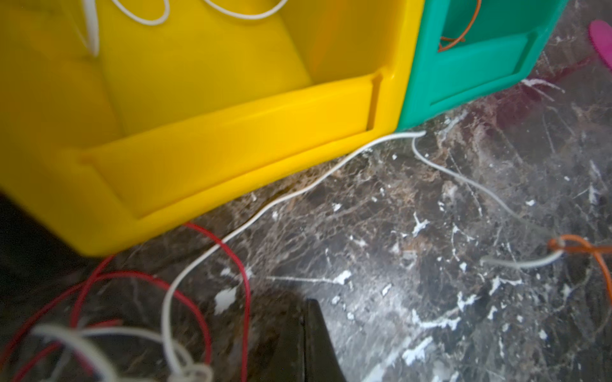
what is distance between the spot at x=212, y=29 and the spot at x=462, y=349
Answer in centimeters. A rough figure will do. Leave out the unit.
21
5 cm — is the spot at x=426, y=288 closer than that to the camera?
No
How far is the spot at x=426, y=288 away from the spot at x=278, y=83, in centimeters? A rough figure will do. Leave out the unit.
14
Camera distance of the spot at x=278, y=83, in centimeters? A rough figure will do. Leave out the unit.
12
